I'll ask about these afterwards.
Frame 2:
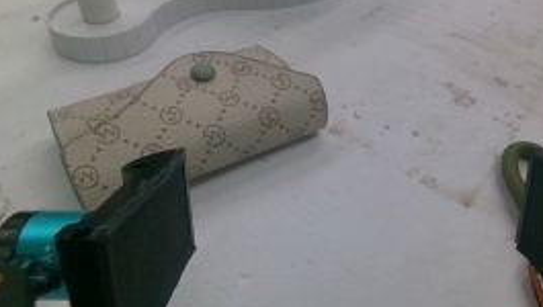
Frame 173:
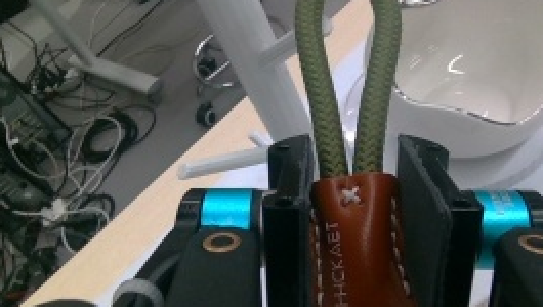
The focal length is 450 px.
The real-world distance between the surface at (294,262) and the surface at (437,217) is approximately one inch.
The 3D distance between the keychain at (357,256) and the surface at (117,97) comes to sixty-two inches.
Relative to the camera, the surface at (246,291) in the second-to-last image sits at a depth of six inches.
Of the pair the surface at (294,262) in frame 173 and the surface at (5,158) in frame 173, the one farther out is the surface at (5,158) in frame 173.
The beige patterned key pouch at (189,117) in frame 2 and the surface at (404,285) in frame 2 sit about four inches from each other.
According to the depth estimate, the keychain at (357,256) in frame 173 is three inches from the camera.
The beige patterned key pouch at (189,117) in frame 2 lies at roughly seven inches from the camera.
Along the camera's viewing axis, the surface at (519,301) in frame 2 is six inches out.
